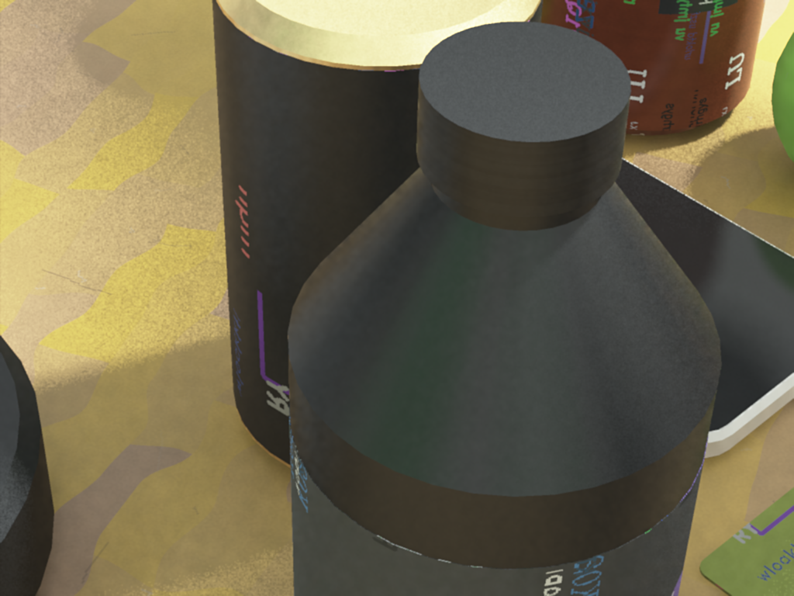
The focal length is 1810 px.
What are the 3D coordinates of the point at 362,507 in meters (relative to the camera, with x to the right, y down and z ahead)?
(-0.005, 0.032, 0.276)

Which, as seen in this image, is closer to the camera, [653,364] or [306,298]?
[653,364]

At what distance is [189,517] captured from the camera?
40.8 centimetres

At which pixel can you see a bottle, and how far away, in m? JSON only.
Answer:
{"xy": [502, 351], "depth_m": 0.260}

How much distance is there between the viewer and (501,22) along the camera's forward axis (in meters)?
0.267

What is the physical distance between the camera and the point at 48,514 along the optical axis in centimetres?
39.1

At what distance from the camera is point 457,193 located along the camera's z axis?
25.4 cm

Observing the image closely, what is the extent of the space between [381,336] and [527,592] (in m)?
0.046

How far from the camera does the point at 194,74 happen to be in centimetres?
53.9

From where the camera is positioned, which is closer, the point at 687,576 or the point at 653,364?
the point at 653,364

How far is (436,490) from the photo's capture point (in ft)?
0.867

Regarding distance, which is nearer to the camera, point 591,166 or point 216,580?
point 591,166

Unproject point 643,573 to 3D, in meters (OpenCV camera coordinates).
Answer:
(0.039, 0.044, 0.286)

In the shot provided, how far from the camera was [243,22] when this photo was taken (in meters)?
0.344

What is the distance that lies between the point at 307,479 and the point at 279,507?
0.407 ft

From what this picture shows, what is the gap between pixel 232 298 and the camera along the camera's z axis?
1.321 feet

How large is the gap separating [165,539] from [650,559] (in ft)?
0.489

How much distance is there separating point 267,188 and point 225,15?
3.6 cm
